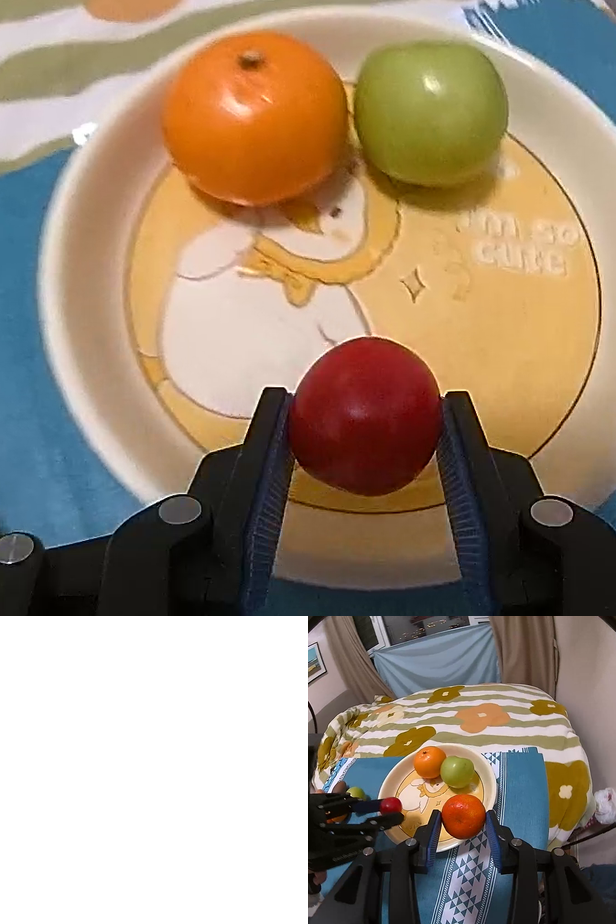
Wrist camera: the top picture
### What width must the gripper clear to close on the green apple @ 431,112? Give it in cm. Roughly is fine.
Something like 5 centimetres.

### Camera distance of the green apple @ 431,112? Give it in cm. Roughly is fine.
The camera is 17 centimetres from the green apple @ 431,112.

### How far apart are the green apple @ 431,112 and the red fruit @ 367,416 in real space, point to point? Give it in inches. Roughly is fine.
About 4 inches apart.

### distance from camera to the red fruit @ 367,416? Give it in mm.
About 103 millimetres.

